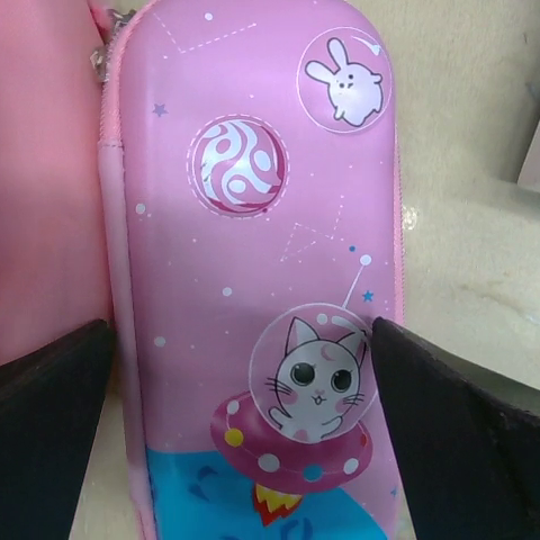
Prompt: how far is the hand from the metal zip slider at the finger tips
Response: 10.1cm

